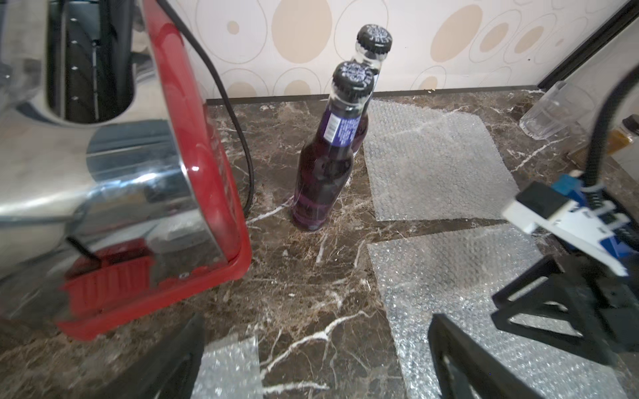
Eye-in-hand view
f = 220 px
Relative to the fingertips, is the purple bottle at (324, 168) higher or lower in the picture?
higher
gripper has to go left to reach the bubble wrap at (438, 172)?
no
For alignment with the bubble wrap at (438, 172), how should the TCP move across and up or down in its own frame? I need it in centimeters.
right by 22.5, down by 5.7
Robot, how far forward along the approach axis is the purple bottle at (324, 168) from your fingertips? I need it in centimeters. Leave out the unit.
13.1
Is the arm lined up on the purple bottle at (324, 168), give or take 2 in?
yes
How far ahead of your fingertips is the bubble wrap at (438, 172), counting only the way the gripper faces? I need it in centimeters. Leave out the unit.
32.7
